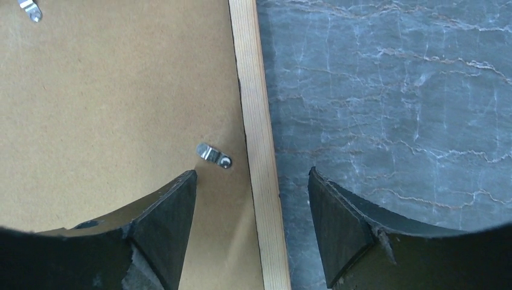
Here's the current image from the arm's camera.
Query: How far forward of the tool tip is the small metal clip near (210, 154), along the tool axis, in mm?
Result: 15 mm more.
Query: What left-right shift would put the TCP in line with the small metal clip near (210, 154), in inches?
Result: From here, 1.0 in left.
